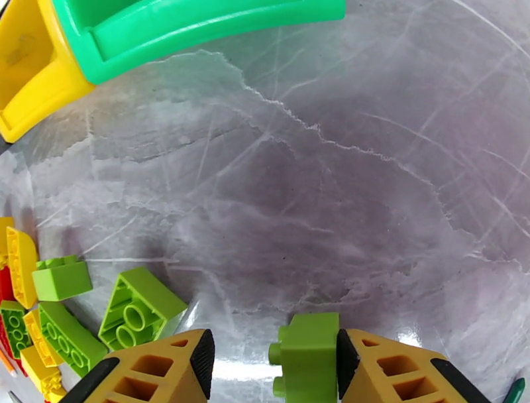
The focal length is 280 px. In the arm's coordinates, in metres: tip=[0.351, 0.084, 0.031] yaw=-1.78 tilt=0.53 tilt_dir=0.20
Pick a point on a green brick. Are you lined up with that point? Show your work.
Green brick: at (308, 358)
Where the gripper would land: (278, 342)
Error right in the picture ≈ 0.012 m
Error up in the picture ≈ -0.003 m
Picture right, in the arm's axes = (cos(yaw), sin(yaw)) = (cos(-1.78), sin(-1.78)) = (-0.208, -0.978)
Picture up, in the arm's axes = (-sin(yaw), cos(yaw)) = (0.978, -0.208)
Move = error right · picture right + error up · picture up = 0.012 · (-0.208, -0.978) + (-0.003) · (0.978, -0.208) = (-0.005, -0.011) m
Goal = tip + move = (0.351, 0.084) + (-0.005, -0.011) = (0.346, 0.073) m
Length of the move = √((-0.005)² + (-0.011)²) = 0.012 m
Lined up (within 0.02 m)? 0.012 < 0.02, so yes
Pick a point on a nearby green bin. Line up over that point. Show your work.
Nearby green bin: at (199, 26)
Where the gripper would land: (278, 342)
Error right in the picture ≈ -0.028 m
Error up in the picture ≈ 0.117 m
Picture right, in the arm's axes = (cos(yaw), sin(yaw)) = (cos(-1.78), sin(-1.78)) = (-0.208, -0.978)
Picture up, in the arm's axes = (-sin(yaw), cos(yaw)) = (0.978, -0.208)
Move = error right · picture right + error up · picture up = -0.028 · (-0.208, -0.978) + 0.117 · (0.978, -0.208) = (0.120, 0.003) m
Goal = tip + move = (0.351, 0.084) + (0.120, 0.003) = (0.471, 0.087) m
Length of the move = √(0.120² + 0.003²) = 0.120 m
Already lined up (within 0.02 m)? 0.120 ≥ 0.02, so no
